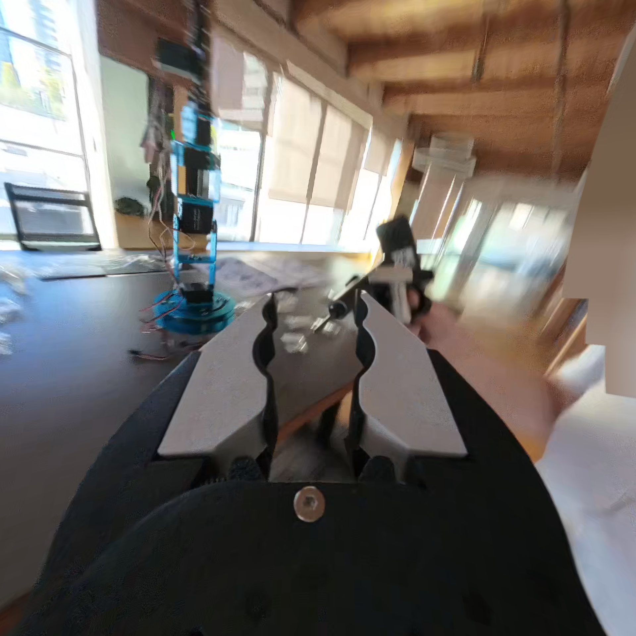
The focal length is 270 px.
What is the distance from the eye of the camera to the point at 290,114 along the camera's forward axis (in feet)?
13.580

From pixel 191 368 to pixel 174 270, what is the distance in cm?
37.2

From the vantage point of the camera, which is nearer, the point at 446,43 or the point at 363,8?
the point at 363,8

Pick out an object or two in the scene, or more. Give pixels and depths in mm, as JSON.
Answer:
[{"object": "blue robot-arm kit", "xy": [194, 220], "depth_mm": 381}, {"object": "screwdriver", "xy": [341, 306], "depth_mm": 220}, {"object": "laptop", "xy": [51, 213], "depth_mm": 1944}, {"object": "dark table", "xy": [69, 361], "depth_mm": 367}]

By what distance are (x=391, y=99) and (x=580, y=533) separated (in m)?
6.478

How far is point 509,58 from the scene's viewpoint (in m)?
2.988

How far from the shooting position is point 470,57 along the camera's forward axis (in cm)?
319.5

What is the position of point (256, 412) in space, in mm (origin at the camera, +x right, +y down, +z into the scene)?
(-17, 25, 72)

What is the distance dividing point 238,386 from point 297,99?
527.6cm

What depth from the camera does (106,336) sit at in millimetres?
431

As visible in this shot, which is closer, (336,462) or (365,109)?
(336,462)

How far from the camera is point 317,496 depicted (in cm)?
5.2

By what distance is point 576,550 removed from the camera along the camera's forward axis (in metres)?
0.198

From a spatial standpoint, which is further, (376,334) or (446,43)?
(446,43)

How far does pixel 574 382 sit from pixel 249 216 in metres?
4.718

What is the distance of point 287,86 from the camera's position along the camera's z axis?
12.788ft

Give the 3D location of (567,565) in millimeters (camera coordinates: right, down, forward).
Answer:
(43, 42, 45)

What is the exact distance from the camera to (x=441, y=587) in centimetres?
4.1
